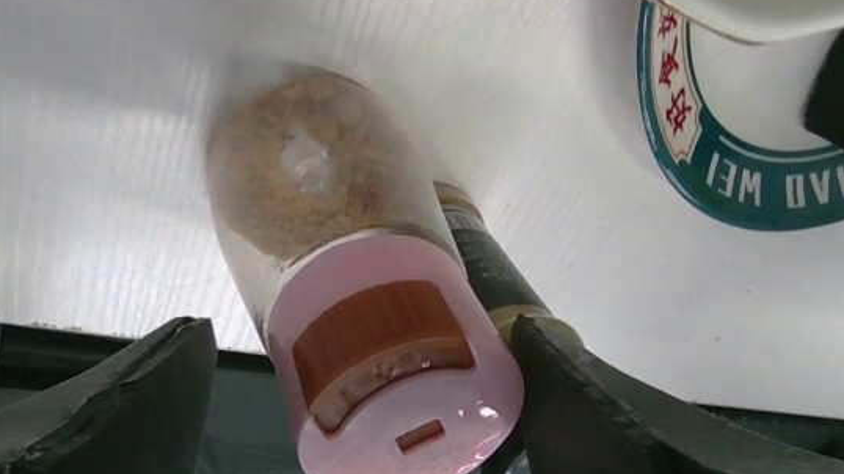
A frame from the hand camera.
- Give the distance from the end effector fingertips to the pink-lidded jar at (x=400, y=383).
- ~30mm
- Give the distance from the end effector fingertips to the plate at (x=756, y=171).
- ~182mm
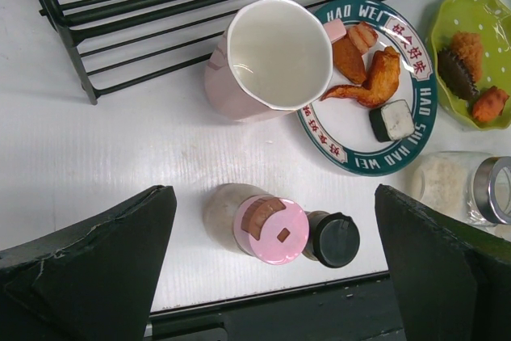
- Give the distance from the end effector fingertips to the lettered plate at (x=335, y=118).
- ~253mm
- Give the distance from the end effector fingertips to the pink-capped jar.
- ~98mm
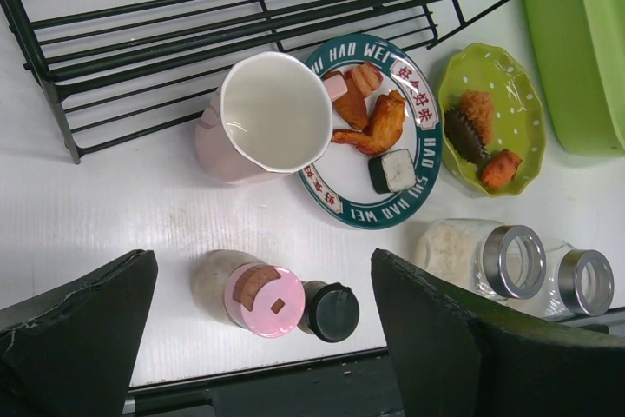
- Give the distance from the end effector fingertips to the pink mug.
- ~196mm
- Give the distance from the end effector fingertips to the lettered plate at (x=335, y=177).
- ~256mm
